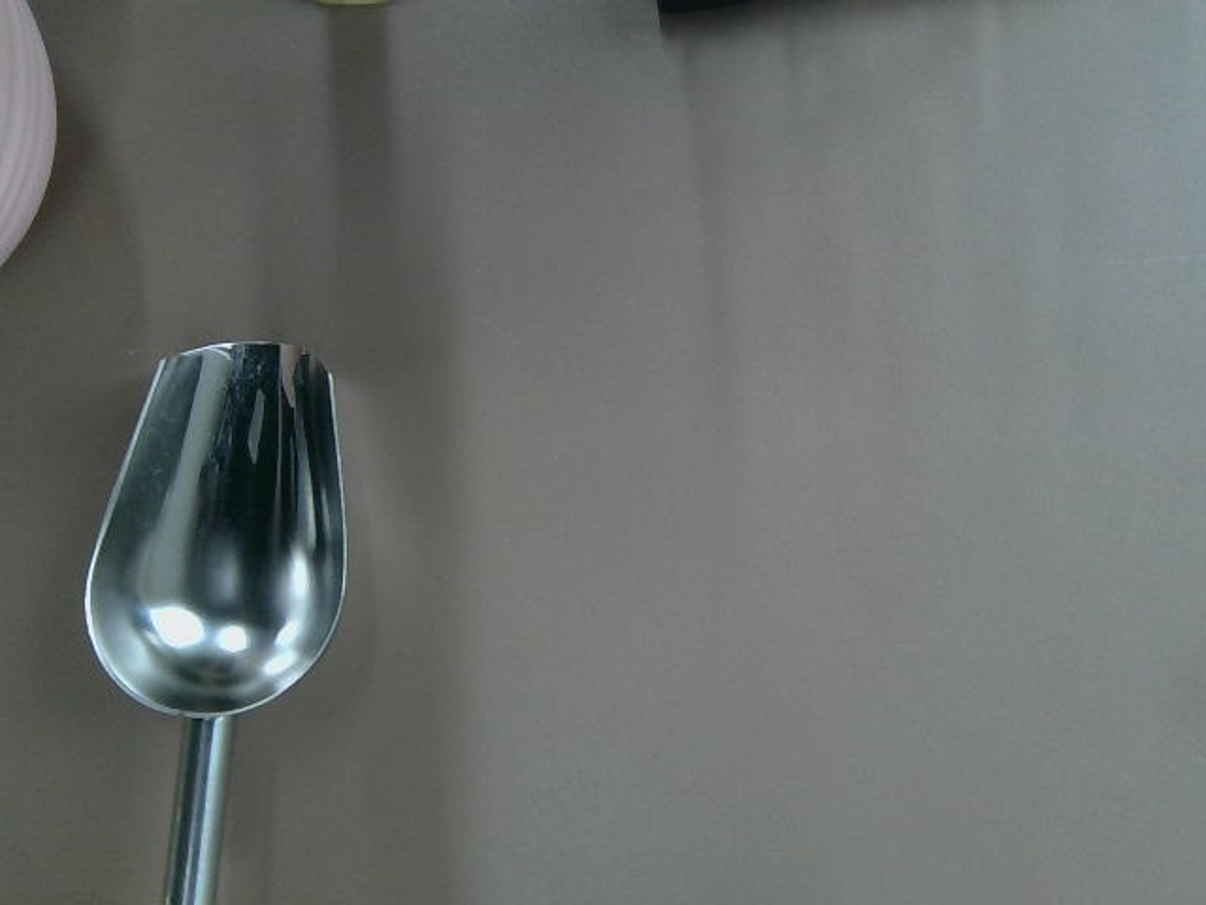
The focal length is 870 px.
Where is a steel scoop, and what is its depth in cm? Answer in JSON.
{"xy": [219, 530], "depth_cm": 33.2}
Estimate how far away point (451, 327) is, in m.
0.364
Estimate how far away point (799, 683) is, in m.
0.366
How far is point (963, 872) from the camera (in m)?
0.368
